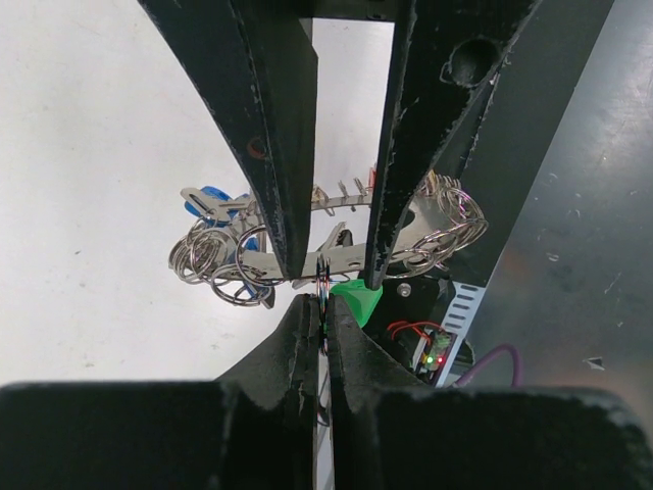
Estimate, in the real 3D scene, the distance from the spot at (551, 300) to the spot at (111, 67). 0.460 meters.
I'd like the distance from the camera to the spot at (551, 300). 0.442 meters.
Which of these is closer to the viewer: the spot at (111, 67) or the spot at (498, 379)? The spot at (111, 67).
